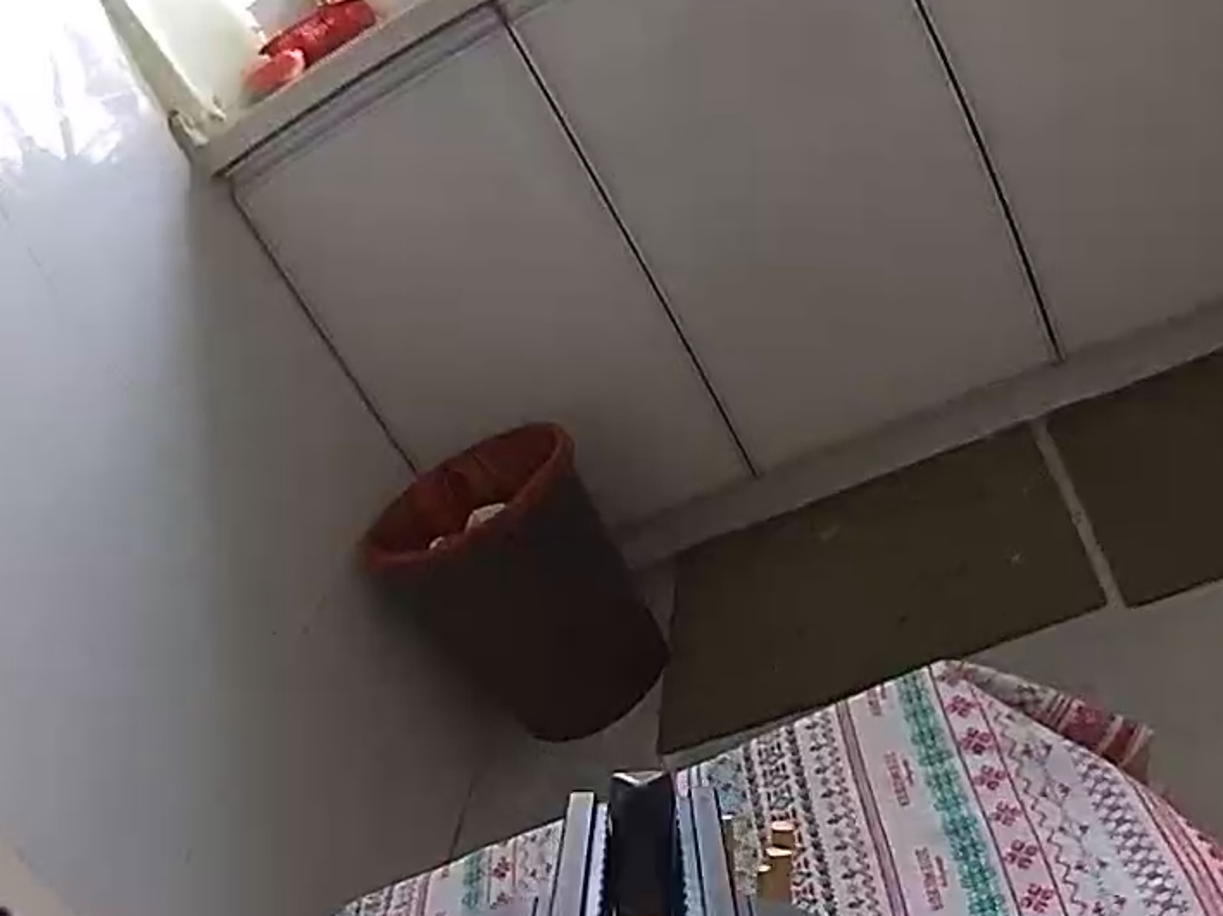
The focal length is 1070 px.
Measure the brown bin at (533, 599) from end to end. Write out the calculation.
Real size ≈ 36.4 cm
Edges: (448, 459), (577, 736)
Size in pixels = √((577 − 448)² + (736 − 459)²) = 306 px
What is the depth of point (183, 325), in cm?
101.6
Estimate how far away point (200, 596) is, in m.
0.925
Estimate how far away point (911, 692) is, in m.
0.613
